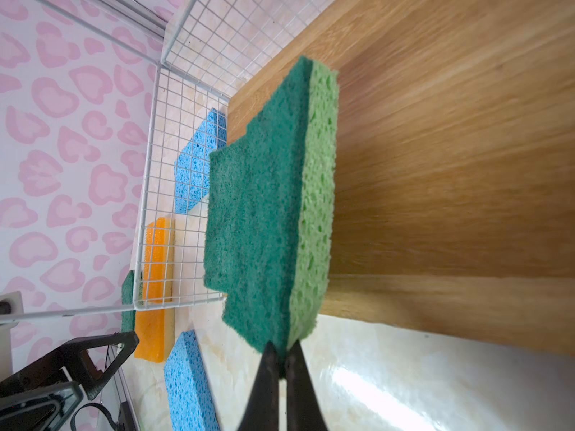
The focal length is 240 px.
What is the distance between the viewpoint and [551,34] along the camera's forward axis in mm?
88

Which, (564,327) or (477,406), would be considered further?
(477,406)

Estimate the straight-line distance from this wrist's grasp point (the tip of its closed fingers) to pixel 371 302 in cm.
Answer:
5.5

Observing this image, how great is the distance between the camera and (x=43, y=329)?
51.7cm

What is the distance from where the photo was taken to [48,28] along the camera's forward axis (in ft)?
1.54

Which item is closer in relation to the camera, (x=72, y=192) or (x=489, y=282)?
(x=489, y=282)

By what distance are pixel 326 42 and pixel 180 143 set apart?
29.5 centimetres

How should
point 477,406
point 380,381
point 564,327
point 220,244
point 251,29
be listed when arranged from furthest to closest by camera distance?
point 251,29
point 220,244
point 380,381
point 477,406
point 564,327

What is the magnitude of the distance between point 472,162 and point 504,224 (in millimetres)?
25

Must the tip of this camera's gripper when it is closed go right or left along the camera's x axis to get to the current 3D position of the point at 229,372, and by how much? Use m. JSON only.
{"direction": "left", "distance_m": 0.051}

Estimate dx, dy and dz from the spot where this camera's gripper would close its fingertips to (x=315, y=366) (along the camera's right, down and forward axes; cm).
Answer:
(2.2, 4.1, 6.4)

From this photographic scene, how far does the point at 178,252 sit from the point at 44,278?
41.8cm

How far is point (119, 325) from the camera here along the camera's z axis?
0.62 metres

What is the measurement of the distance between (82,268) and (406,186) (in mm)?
704

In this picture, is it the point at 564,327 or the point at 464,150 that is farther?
the point at 464,150

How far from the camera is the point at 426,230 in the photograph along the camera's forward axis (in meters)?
0.11

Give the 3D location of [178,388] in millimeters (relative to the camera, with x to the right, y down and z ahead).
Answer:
(-121, 180, 263)

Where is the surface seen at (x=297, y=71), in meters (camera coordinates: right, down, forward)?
(0.004, -0.056, 0.101)

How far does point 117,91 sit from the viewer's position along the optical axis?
1.833 feet

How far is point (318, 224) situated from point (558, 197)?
3.10 inches

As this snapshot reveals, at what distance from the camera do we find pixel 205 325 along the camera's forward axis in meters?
0.27

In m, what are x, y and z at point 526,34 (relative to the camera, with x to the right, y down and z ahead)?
(0.088, -0.063, 0.093)

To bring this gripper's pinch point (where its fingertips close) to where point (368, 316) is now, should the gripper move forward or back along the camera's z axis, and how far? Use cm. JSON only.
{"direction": "forward", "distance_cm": 2.9}

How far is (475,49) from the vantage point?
104mm

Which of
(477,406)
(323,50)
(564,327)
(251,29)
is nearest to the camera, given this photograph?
(564,327)

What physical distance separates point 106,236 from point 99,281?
0.341 ft

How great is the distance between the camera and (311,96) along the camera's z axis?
97 millimetres
